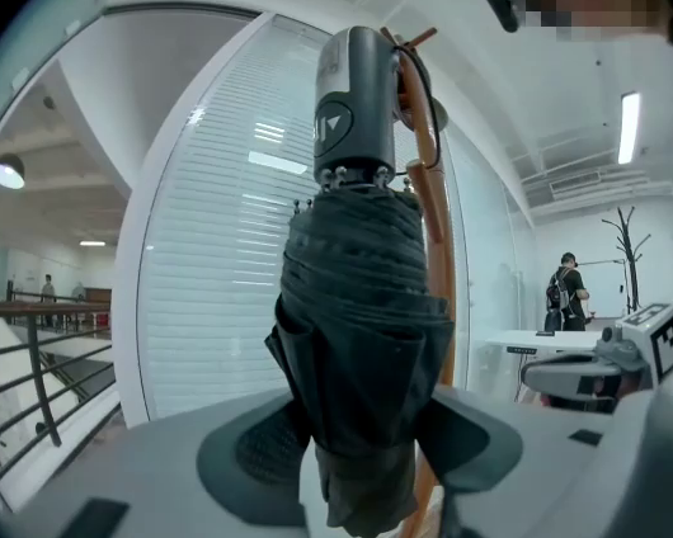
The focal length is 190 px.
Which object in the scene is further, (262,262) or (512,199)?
(512,199)

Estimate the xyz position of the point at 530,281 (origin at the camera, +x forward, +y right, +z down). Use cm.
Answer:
(151.9, 214.0, 8.0)

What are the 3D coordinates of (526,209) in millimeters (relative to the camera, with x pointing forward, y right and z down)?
(2007, 2739, -961)

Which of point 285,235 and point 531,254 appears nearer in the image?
point 285,235

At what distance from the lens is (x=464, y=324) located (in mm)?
695

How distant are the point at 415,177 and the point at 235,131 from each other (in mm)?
445

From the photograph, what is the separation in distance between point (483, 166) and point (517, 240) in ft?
2.693

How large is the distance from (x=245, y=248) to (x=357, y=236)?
1.147 ft

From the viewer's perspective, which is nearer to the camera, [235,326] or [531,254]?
[235,326]

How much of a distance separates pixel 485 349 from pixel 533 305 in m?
1.716

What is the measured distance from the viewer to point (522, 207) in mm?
1855

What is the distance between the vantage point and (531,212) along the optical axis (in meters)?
2.247

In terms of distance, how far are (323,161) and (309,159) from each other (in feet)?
1.479

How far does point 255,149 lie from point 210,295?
0.331 metres

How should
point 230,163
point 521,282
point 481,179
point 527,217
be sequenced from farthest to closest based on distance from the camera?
point 527,217
point 521,282
point 481,179
point 230,163

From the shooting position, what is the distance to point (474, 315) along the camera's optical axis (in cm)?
74.3

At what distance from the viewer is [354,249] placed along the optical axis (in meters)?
0.063

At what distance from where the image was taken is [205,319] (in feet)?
0.998

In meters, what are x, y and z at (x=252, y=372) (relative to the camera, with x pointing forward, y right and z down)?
(0.326, -0.167, 0.194)

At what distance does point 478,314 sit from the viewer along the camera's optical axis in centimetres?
76.4

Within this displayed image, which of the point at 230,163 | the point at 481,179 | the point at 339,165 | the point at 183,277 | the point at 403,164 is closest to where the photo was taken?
the point at 339,165

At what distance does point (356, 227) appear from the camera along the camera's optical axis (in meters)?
0.065

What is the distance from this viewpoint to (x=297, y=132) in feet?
1.496
